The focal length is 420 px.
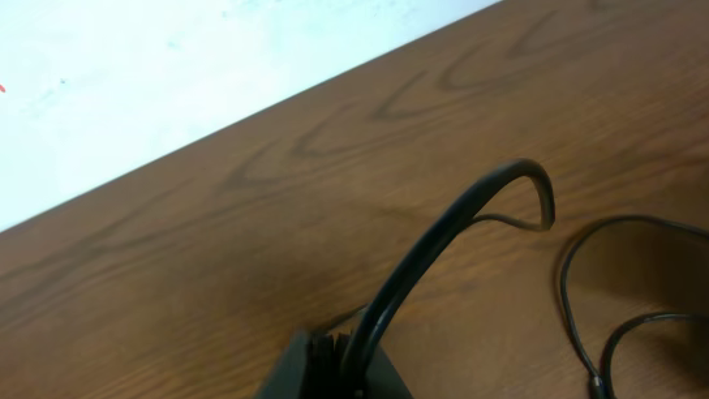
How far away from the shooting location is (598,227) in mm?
405

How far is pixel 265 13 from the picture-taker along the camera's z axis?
1.608 feet

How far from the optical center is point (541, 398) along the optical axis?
33.2cm

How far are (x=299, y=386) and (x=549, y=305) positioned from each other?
35.8 cm

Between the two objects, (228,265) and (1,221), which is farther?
(1,221)

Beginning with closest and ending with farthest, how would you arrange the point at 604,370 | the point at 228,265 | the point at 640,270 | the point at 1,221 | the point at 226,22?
the point at 604,370, the point at 640,270, the point at 228,265, the point at 226,22, the point at 1,221

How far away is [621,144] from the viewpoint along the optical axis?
1.492 ft

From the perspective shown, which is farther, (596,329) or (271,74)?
(271,74)

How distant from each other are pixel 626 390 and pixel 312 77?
48.1 centimetres

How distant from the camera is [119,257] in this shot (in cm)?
47.6

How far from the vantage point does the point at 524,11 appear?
1.997 feet

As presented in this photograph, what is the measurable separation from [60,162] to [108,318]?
212 millimetres

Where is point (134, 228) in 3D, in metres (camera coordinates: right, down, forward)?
(-0.265, 0.035, 0.496)

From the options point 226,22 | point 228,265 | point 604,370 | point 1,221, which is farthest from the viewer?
point 1,221

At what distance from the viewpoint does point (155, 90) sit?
493 millimetres

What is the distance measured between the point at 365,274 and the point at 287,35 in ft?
1.016

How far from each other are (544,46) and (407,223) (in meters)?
0.319

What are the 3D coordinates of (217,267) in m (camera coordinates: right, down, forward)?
(-0.148, 0.073, 0.446)

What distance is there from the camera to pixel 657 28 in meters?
0.545

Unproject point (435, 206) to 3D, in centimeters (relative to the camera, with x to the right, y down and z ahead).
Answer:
(8.4, 0.8, 44.8)

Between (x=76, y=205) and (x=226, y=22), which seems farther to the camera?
(x=76, y=205)

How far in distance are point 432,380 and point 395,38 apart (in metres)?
0.448

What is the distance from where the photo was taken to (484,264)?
403 mm
